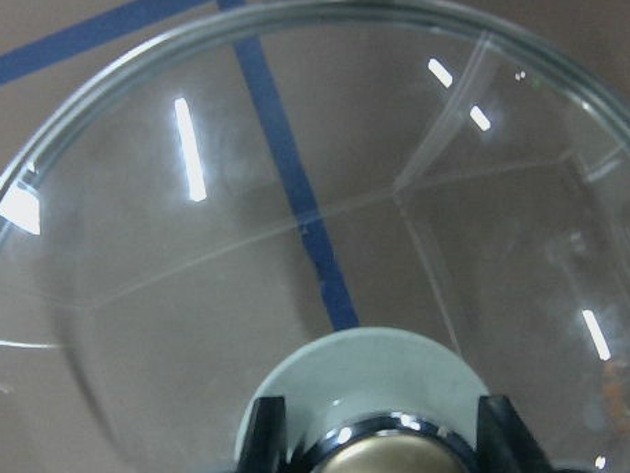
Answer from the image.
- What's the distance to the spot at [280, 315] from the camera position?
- 0.268 m
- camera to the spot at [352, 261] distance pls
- 0.265 m
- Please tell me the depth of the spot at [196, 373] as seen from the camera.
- 0.272 m
